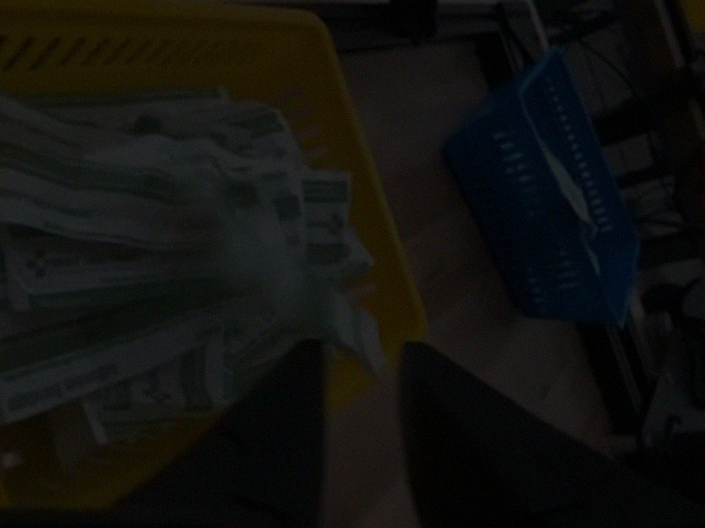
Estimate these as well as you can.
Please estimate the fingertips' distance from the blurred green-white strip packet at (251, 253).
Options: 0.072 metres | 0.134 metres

0.072 metres

